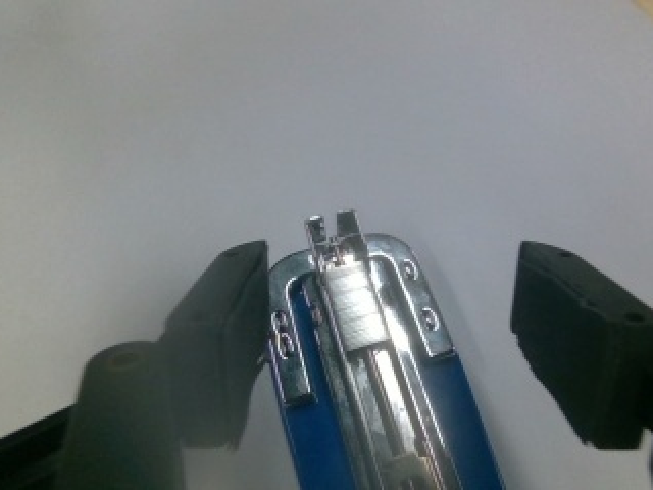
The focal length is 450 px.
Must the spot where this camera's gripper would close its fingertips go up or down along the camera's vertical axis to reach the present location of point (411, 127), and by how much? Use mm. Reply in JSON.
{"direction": "up", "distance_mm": 58}

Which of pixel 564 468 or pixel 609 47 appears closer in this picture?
pixel 564 468

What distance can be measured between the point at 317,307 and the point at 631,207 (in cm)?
13.1

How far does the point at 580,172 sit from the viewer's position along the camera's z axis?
175mm

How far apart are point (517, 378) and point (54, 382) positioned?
152mm

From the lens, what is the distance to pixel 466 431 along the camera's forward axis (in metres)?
0.12

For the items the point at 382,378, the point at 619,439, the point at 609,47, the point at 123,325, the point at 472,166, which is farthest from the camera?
the point at 609,47

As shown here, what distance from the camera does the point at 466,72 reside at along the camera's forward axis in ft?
0.68

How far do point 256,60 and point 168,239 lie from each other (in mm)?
103

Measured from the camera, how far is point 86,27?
0.793ft

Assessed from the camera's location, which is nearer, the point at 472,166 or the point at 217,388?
the point at 217,388

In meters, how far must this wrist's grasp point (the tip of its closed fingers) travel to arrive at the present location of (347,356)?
0.03

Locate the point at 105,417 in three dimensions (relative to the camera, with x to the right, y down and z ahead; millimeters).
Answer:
(-28, 22, 58)

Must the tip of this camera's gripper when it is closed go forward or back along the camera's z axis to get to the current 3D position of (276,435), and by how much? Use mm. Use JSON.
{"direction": "forward", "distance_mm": 25}

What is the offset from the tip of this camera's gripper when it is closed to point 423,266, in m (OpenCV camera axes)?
(0.020, 0.002, 0.049)

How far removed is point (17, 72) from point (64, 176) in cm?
7.9

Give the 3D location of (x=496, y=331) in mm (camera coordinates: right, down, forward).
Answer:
(58, 29, 147)

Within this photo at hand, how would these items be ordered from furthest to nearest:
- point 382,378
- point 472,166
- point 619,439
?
point 472,166 → point 382,378 → point 619,439

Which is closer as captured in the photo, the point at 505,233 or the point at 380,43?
the point at 505,233

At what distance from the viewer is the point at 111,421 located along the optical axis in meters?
0.06

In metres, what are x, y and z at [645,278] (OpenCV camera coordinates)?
(0.114, 0.012, 0.151)

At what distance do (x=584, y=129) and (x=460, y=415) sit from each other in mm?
138

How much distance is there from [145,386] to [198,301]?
1.9 centimetres

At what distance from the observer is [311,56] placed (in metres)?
0.22

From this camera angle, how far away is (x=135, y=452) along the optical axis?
52 mm

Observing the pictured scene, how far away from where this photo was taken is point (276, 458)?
0.13 m

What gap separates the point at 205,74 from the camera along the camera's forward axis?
0.714 ft
